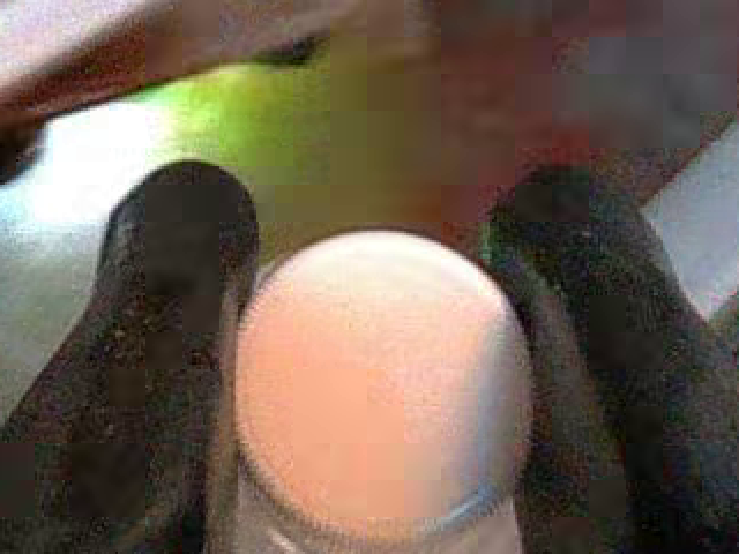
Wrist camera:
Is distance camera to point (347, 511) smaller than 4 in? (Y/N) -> Y
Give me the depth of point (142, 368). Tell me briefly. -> The distance from the camera to point (142, 368) is 2.7 in.
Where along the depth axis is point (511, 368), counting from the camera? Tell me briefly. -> Point (511, 368) lies at roughly 3.3 in from the camera.
